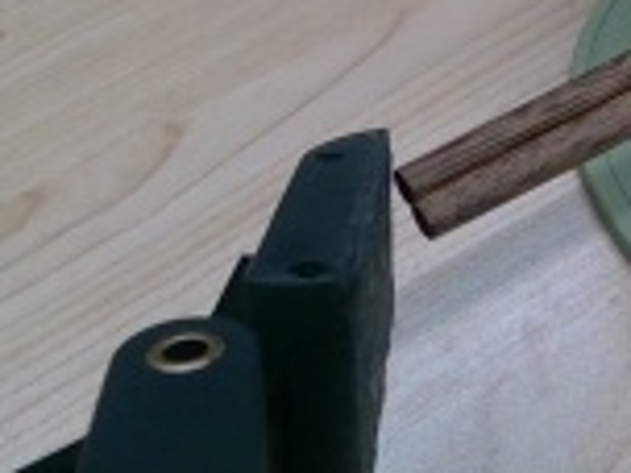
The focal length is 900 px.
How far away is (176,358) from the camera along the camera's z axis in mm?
71

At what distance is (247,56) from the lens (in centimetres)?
22.6

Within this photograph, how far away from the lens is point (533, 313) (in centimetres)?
17.3

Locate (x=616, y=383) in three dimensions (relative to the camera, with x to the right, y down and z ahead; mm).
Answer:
(55, 27, 162)

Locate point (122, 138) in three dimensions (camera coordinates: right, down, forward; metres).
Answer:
(-0.043, -0.023, 0.214)

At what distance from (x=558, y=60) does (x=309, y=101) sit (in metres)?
0.062

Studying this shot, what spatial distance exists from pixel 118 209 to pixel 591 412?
107 mm

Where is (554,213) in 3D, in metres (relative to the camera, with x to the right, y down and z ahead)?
(0.050, -0.005, 0.186)

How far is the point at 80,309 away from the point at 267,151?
0.052m

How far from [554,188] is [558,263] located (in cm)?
1.9

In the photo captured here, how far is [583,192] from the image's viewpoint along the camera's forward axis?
18.8 cm

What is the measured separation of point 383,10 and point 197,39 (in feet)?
0.157

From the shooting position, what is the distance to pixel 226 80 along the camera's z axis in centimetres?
22.1

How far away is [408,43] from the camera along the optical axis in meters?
0.222

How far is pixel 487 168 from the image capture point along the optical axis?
8.6 cm

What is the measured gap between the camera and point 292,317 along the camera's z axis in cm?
7.4

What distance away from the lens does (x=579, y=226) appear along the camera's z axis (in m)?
0.183

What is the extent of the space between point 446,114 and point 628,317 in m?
0.065
